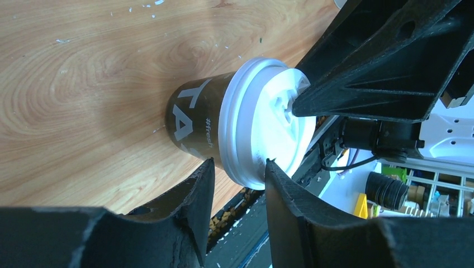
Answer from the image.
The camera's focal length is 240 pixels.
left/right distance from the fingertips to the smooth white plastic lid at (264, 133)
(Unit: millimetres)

14 right

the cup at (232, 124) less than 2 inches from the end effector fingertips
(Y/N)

Y

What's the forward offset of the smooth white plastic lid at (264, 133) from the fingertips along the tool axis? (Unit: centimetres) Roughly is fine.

1

